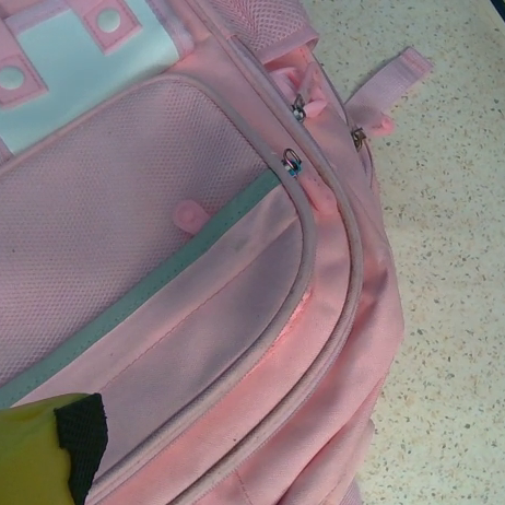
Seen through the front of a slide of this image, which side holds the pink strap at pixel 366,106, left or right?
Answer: right
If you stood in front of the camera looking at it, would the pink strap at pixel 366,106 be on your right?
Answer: no
